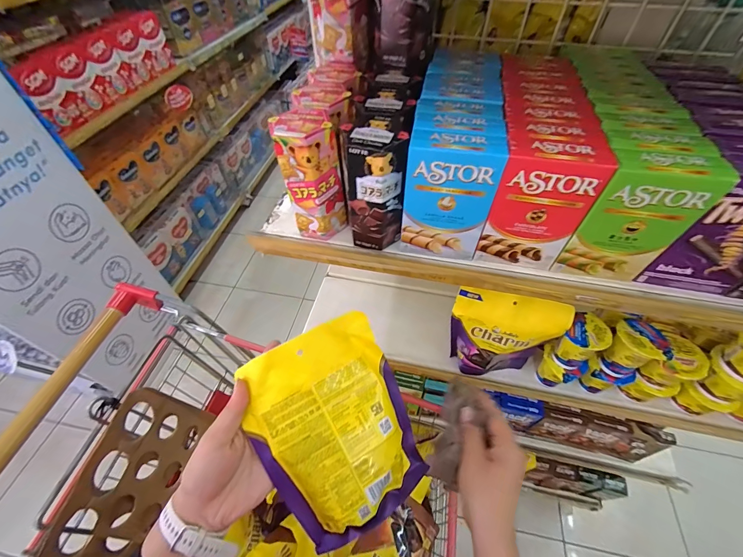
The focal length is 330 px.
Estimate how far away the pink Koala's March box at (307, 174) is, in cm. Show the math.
Edge pixels: (294, 112), (328, 238)
Physical size ≈ 14.9 cm
Apparent size = √((328 - 294)² + (238 - 112)²) = 131 px
Distance from the camera = focal length · physical size / apparent size = 330 · 14.9 / 131 = 37.5 cm
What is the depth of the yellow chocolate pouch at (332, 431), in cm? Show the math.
Edge pixels: (286, 342), (377, 526)
Physical size ≈ 21.1 cm
Apparent size = √((377 - 286)² + (526 - 342)²) = 205 px
Distance from the camera = focal length · physical size / apparent size = 330 · 21.1 / 205 = 34.0 cm
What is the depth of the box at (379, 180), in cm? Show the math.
Edge pixels: (374, 126), (362, 248)
Physical size ≈ 13.4 cm
Apparent size = √((374 - 362)² + (248 - 126)²) = 123 px
Distance from the camera = focal length · physical size / apparent size = 330 · 13.4 / 123 = 36.0 cm
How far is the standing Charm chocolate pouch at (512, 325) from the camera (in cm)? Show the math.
Edge pixels: (450, 322), (573, 322)
Physical size ≈ 19.8 cm
Apparent size = 573 - 450 = 123 px
Distance from the camera = focal length · physical size / apparent size = 330 · 19.8 / 123 = 53.1 cm
